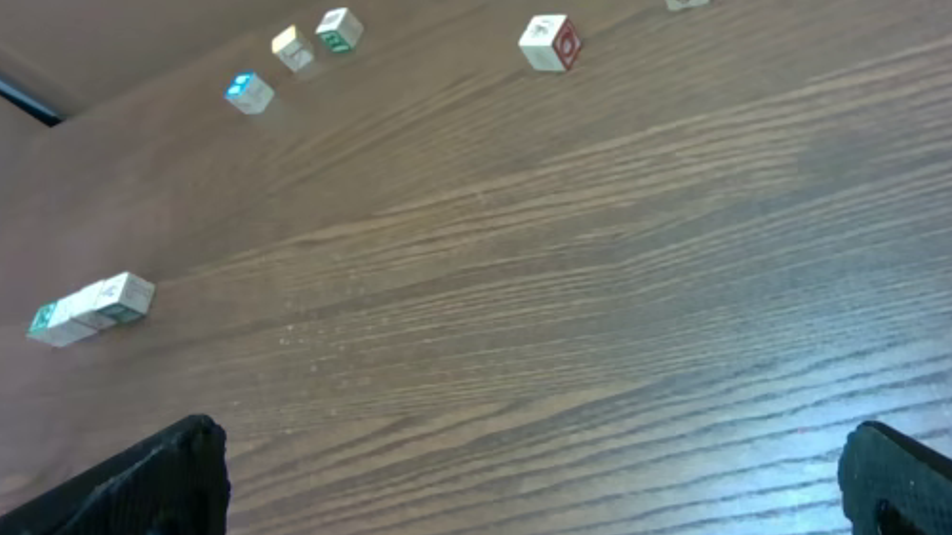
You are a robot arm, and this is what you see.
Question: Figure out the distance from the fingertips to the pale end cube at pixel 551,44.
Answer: Measured from the fingertips, the pale end cube at pixel 551,44 is 0.38 m away.

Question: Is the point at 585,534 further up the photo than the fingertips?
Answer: No.

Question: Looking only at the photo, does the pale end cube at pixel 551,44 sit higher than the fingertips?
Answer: Yes.

